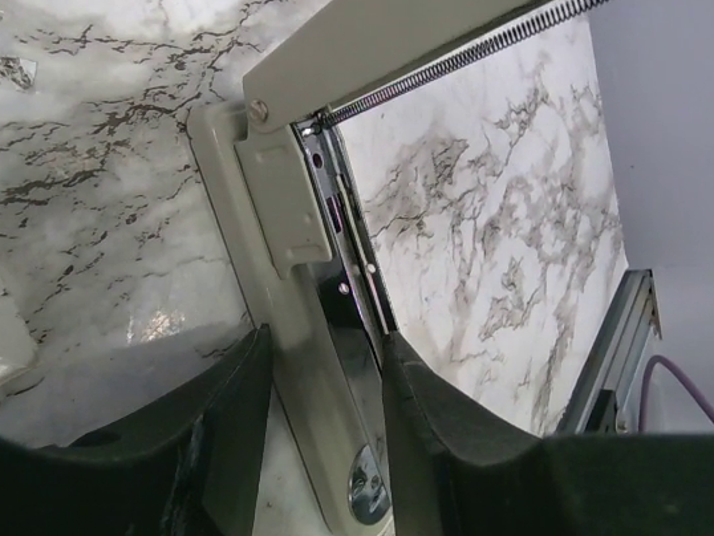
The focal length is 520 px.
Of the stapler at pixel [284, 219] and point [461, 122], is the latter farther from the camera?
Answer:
Yes.
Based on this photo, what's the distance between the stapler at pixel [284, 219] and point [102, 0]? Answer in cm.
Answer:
Approximately 6.8 centimetres.
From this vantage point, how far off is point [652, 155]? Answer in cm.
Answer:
About 53.1 centimetres.
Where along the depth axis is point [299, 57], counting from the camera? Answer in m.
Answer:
That's 0.114 metres.
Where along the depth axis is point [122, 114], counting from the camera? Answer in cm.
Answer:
About 12.5 centimetres from the camera.
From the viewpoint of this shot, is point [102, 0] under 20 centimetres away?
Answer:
Yes.
